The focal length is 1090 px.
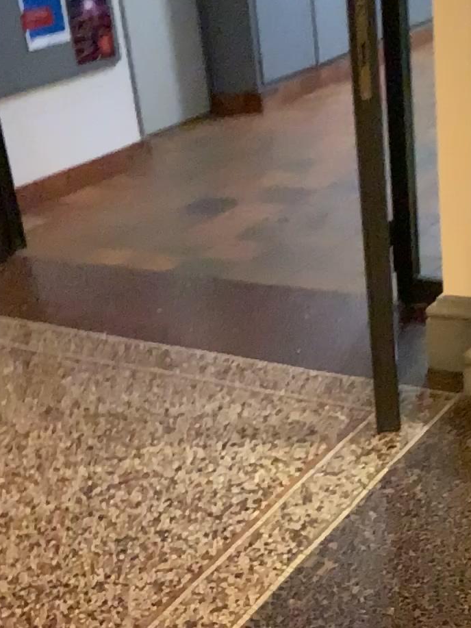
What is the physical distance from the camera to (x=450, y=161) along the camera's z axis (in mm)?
2967

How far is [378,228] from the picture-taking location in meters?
3.08

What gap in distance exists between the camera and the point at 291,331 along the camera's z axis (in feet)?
12.0

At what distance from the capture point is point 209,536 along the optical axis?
254 centimetres

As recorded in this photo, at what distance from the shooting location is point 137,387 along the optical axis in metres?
3.39

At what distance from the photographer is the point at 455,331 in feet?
10.1

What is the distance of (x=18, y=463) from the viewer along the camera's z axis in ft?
9.87

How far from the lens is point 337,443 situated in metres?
2.88
